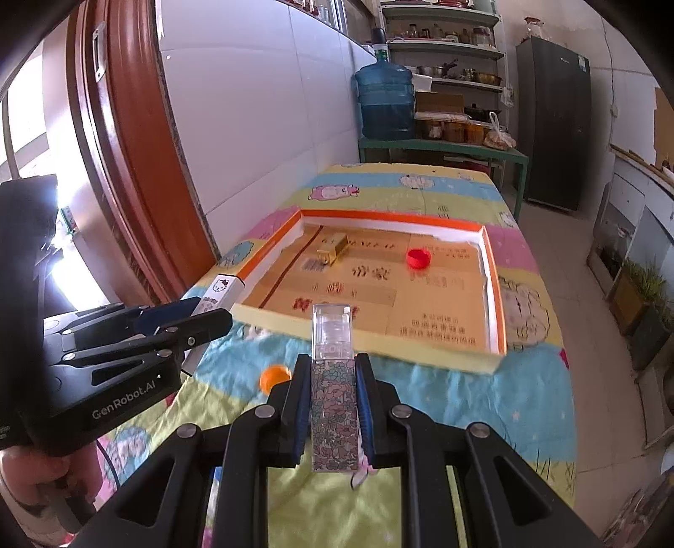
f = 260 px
[request] What is the distance between point (x=219, y=355) and point (x=299, y=436), measured point to point, in meters?
[reply] 0.209 metres
[request] Estimate how far from the lens point (x=288, y=506) is. Report lengths in meters.
[reply] 0.140 metres
[request] What's the depth of point (x=409, y=467) in this frame, in meters?
[reply] 0.055 metres
[request] Looking at this photo, what's the depth of point (x=457, y=348), in meters?
[reply] 0.190 metres
[request] Relative to the camera, is point (x=299, y=436) nearer than point (x=471, y=350)?
[reply] Yes
[request] Please report the distance between the lens and point (x=327, y=259). Report lengths in meters.
[reply] 0.334 metres
